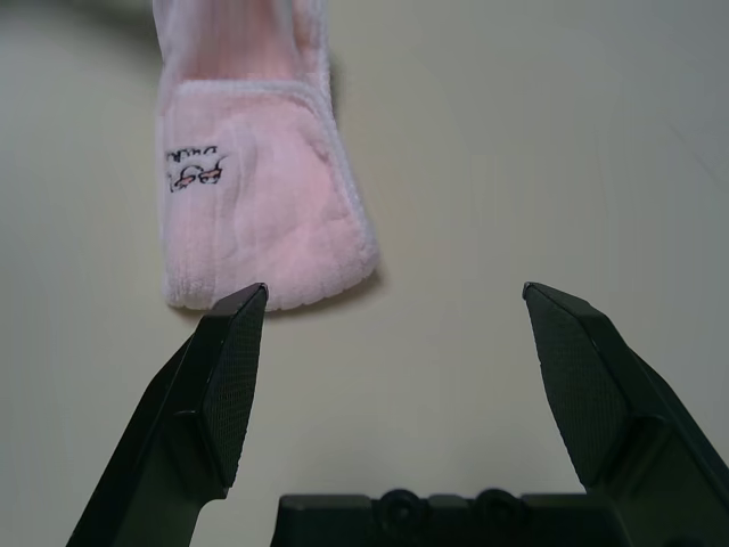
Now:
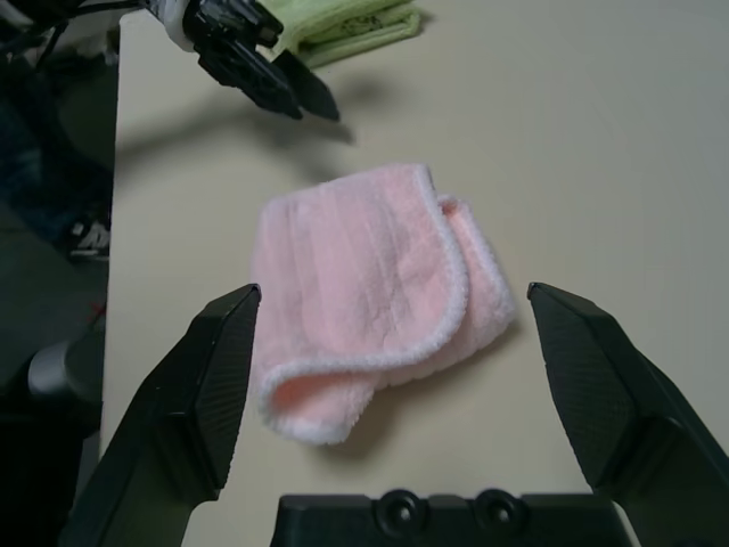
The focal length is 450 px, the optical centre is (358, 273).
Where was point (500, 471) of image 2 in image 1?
[357, 372]
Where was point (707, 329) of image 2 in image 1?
[538, 279]
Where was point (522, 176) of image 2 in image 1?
[424, 118]
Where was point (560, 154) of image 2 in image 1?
[461, 107]
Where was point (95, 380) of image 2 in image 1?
out of view
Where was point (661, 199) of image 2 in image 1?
[530, 168]
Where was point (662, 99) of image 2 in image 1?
[551, 81]
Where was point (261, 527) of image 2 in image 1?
[120, 405]
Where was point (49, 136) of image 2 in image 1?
out of view
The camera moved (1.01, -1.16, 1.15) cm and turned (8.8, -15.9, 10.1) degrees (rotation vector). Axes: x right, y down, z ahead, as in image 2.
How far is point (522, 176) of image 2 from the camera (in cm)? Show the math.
Same point in image 1: (424, 118)
Lens distortion: small
Corrected for the turn = (424, 118) rotated by (-8.8, 15.9, -10.1) degrees = (530, 163)
Disparity in y = 163 − 176 = -13 px
Pixels from centre = 163 − 273 = -110 px
Depth = (focal length × move down − pixels from centre × move ahead) ÷ disparity = (450 × (-1.16) − (-110) × 1.15) ÷ (-13) = (-522 − (-126.5)) ÷ (-13) = -395.5 ÷ (-13) = 30.4 cm
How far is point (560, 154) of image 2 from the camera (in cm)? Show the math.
Same point in image 1: (461, 107)
Lens distortion: small
Corrected for the turn = (461, 107) rotated by (-8.8, 15.9, -10.1) degrees = (568, 142)
Disparity in y = 142 − 154 = -12 px
Pixels from centre = 142 − 273 = -131 px
Depth = (focal length × move down − pixels from centre × move ahead) ÷ disparity = (450 × (-1.16) − (-131) × 1.15) ÷ (-12) = (-522 − (-150.65)) ÷ (-12) = -371.35 ÷ (-12) = 30.9 cm
